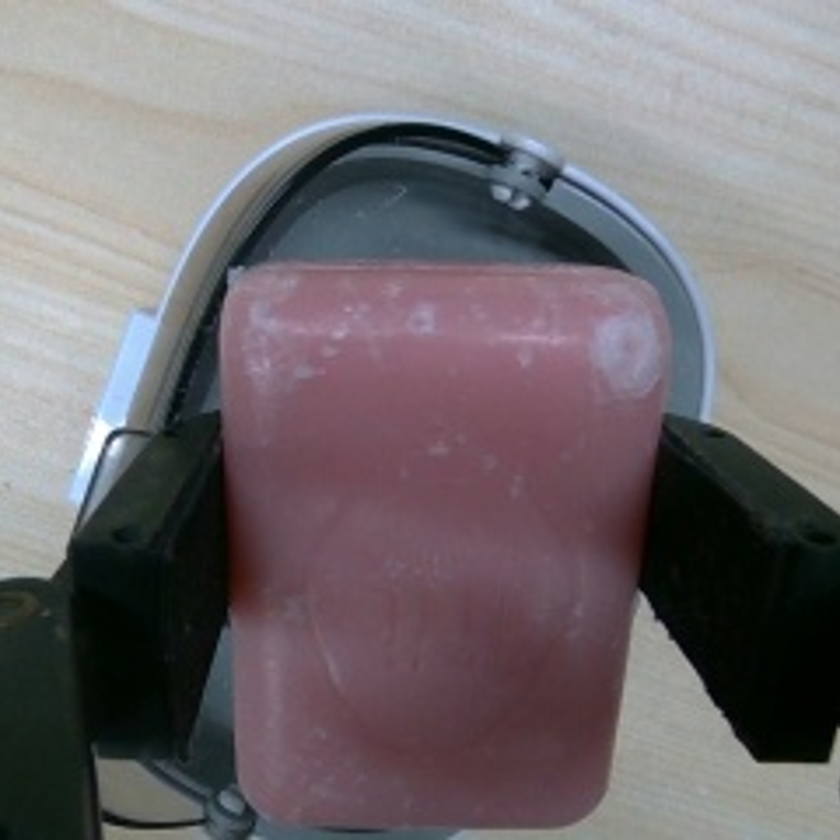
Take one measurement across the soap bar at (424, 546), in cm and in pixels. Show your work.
True span ≈ 4.5 cm
Opposite edges: (232, 546), (638, 546)
Span in the image = 638 − 232 = 406 px
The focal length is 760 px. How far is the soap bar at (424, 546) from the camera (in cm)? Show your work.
Distance = focal length × true span / span in the image = 760 × 4.5 / 406 = 8.4 cm
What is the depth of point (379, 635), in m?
0.084
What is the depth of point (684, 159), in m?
0.157
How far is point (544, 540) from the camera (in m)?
0.082
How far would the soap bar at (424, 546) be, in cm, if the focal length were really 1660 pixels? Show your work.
Distance = focal length × true span / span in the image = 1660 × 4.5 / 406 = 18.4 cm
